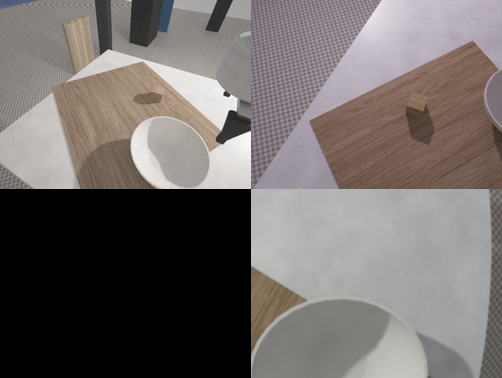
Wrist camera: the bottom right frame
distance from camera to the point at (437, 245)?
Around 296mm.
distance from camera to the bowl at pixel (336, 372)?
Around 285mm.
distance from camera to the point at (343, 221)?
Around 274mm.
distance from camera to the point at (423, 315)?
Around 303mm.
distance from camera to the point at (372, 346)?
Around 287mm.
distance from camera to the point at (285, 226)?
Around 263mm.
